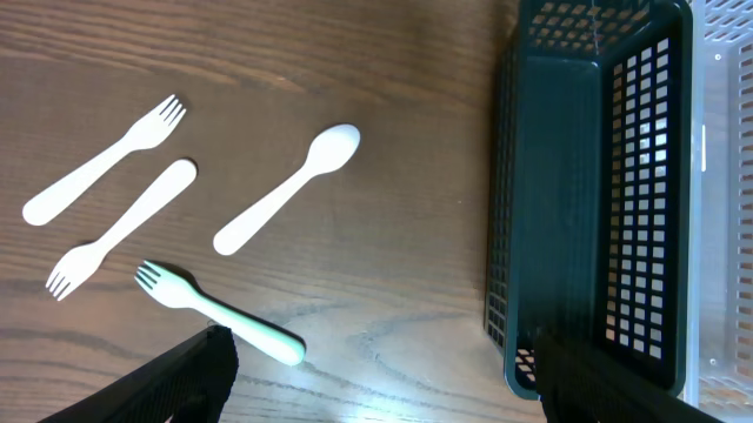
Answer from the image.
(1) If this image were displayed mirrored, would the part of the black basket at (590,205) show up on the right or left half?
Solution: left
(2) Which edge of the photo, right or left, is the black basket at (590,205) farther from?
Solution: left
